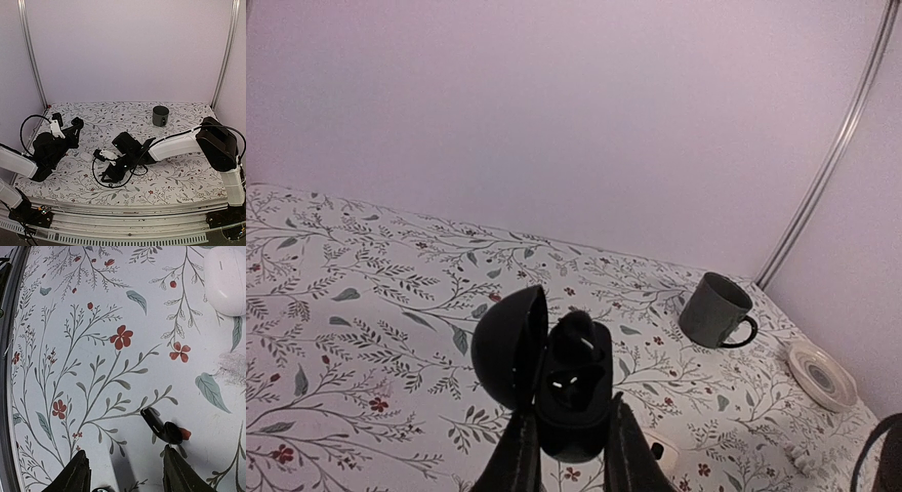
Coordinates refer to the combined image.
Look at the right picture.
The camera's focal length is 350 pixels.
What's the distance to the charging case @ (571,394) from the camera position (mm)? 87 mm
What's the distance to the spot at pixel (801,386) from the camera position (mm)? 480 mm
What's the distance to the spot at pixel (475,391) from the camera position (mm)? 286 mm
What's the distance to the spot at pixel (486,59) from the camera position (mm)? 419 mm
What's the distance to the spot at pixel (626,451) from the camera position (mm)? 69 mm
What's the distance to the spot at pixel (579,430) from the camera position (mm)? 78 mm
